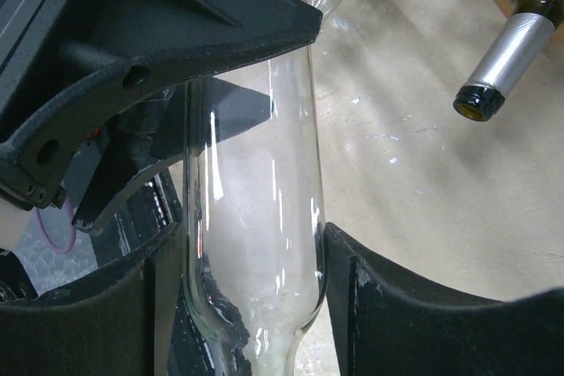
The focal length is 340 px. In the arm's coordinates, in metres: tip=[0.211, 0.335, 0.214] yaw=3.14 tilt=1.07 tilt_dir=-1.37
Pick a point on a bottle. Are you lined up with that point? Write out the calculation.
Bottle: pixel (509, 58)
Spot straight below the gripper: (252, 228)
Gap right in the image ≈ 0.139 m
Gap up in the image ≈ 0.114 m
Image right, in the arm's axes = (cos(yaw), sin(yaw)) = (cos(3.14), sin(3.14)) = (-1.000, 0.002)
Image up, in the arm's axes = (-sin(yaw), cos(yaw)) = (-0.002, -1.000)
Move = gap right · image right + gap up · image up = 0.139 · (-1.000, 0.002) + 0.114 · (-0.002, -1.000) = (-0.139, -0.114) m
New position = tip + move = (0.211, 0.335) + (-0.139, -0.114) = (0.072, 0.221) m
Distance to move = √((-0.139)² + (-0.114)²) = 0.180 m
Lined up (within 0.02 m)? 0.180 ≥ 0.02, so no
